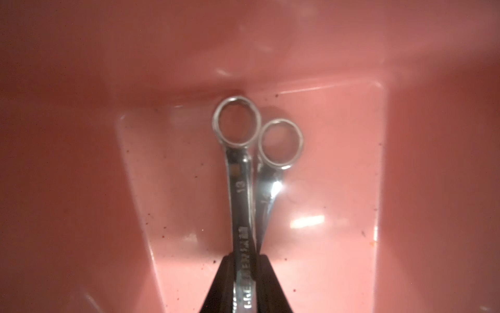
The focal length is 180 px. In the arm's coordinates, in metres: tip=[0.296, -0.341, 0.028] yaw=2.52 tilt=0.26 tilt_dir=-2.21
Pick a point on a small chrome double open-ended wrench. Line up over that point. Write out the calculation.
Small chrome double open-ended wrench: at (249, 210)
Spot straight below the gripper: (247, 257)
Gap right in the picture ≈ 0.001 m
Gap up in the picture ≈ 0.025 m
Picture right, in the arm's axes = (cos(yaw), sin(yaw)) = (cos(2.52), sin(2.52)) = (-0.813, 0.582)
Picture up, in the arm's axes = (-sin(yaw), cos(yaw)) = (-0.582, -0.813)
Move = gap right × picture right + gap up × picture up = 0.001 × (-0.813, 0.582) + 0.025 × (-0.582, -0.813) = (-0.015, -0.020) m
Goal = tip + move = (0.296, -0.341) + (-0.015, -0.020) = (0.281, -0.361) m
Distance to move = √((-0.015)² + (-0.020)²) = 0.025 m
Lined up before the move (within 0.02 m)? 0.025 ≥ 0.02, so no
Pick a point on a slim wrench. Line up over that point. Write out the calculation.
Slim wrench: at (238, 158)
Spot straight below the gripper: (247, 257)
Gap right in the picture ≈ -0.004 m
Gap up in the picture ≈ 0.051 m
Picture right, in the arm's axes = (cos(yaw), sin(yaw)) = (cos(2.52), sin(2.52)) = (-0.813, 0.582)
Picture up, in the arm's axes = (-sin(yaw), cos(yaw)) = (-0.582, -0.813)
Move = gap right × picture right + gap up × picture up = -0.004 × (-0.813, 0.582) + 0.051 × (-0.582, -0.813) = (-0.026, -0.044) m
Goal = tip + move = (0.296, -0.341) + (-0.026, -0.044) = (0.270, -0.385) m
Distance to move = √((-0.026)² + (-0.044)²) = 0.051 m
Lined up before the move (within 0.02 m)? 0.051 ≥ 0.02, so no
